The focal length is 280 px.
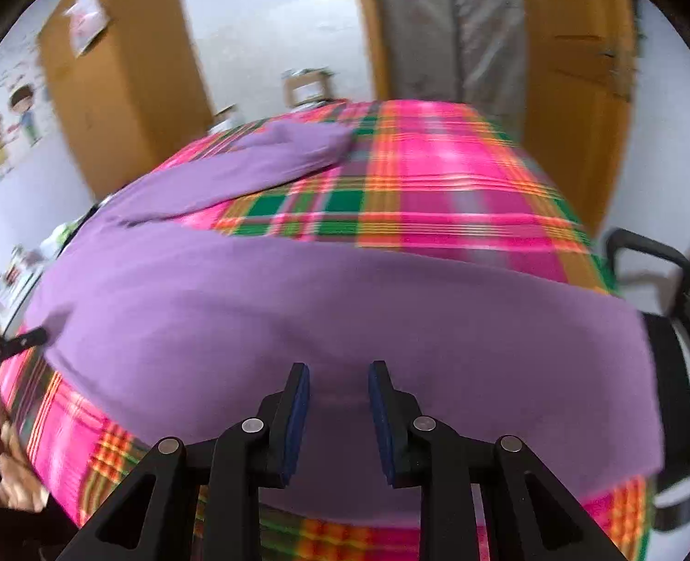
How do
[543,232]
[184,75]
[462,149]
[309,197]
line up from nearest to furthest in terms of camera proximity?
[543,232]
[309,197]
[462,149]
[184,75]

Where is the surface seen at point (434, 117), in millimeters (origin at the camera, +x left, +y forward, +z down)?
(-151, 407, -276)

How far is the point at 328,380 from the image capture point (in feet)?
0.416

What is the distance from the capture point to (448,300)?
144mm

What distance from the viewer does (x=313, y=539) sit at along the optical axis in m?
0.077

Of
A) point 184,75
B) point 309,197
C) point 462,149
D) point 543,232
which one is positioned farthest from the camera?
point 184,75

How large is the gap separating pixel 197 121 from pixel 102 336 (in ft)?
5.152

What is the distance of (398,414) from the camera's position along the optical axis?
81 millimetres

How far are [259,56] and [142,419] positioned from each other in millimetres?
1635

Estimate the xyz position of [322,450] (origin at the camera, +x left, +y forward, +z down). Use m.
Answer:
(0.009, 0.105, 0.071)

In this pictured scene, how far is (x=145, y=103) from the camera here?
89.3 cm

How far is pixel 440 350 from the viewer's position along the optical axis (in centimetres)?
12.7

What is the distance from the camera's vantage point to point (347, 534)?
7.8 centimetres

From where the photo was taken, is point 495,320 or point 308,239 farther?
point 308,239

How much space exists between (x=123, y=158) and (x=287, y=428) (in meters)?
1.642

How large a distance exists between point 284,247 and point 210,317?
6.9cm

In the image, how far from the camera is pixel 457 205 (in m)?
0.215

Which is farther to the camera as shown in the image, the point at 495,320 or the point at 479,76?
the point at 479,76

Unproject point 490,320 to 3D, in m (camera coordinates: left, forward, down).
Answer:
(-0.075, 0.132, 0.020)

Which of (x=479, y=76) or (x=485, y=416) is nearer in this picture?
(x=485, y=416)

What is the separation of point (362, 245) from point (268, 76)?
151.3cm

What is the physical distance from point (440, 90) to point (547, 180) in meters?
1.466

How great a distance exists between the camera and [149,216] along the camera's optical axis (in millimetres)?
285
